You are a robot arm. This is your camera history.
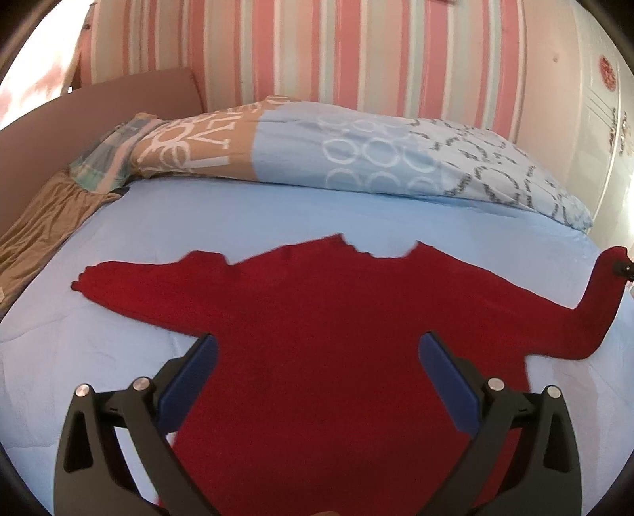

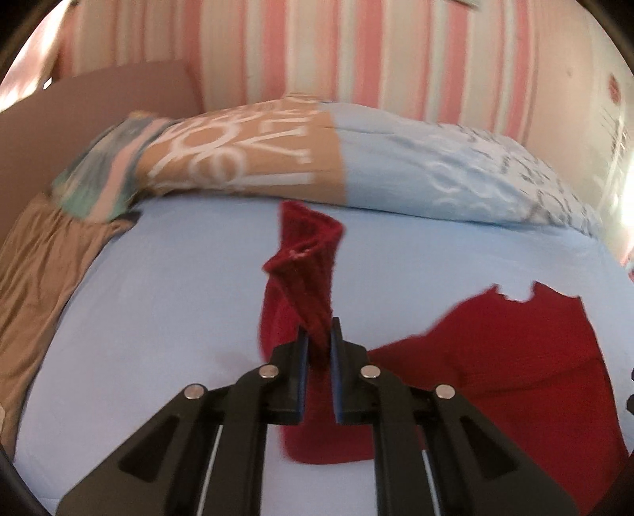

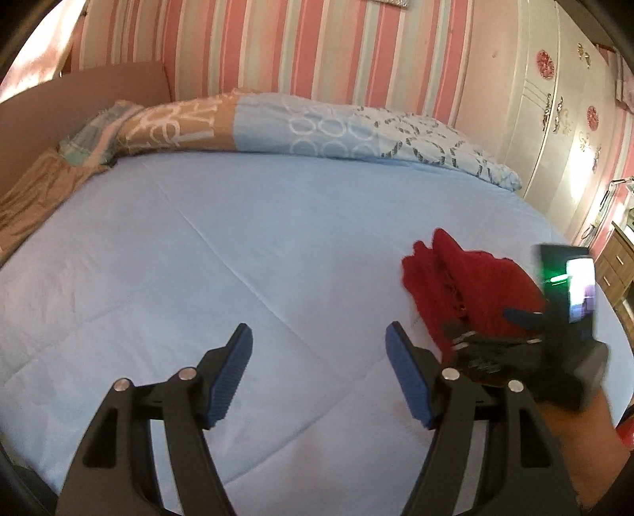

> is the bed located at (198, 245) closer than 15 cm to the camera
No
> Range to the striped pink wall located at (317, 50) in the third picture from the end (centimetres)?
105.4
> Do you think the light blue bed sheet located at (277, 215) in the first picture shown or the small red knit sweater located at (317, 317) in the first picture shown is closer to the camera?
small red knit sweater
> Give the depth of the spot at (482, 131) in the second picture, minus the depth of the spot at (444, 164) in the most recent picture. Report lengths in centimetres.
23.3
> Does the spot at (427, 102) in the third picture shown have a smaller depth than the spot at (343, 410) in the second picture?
No
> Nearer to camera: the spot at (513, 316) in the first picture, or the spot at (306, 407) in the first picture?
spot at (306, 407) in the first picture
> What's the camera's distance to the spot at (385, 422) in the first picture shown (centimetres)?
19.0
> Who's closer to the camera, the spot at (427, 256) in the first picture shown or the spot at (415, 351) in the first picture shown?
spot at (415, 351) in the first picture shown
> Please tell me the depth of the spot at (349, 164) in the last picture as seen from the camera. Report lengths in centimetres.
72.2
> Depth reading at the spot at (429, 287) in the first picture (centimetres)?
33.1
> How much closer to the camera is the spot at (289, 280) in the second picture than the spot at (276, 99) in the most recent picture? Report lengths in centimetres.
69.3
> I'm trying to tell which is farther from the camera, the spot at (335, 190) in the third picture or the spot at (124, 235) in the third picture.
spot at (335, 190) in the third picture
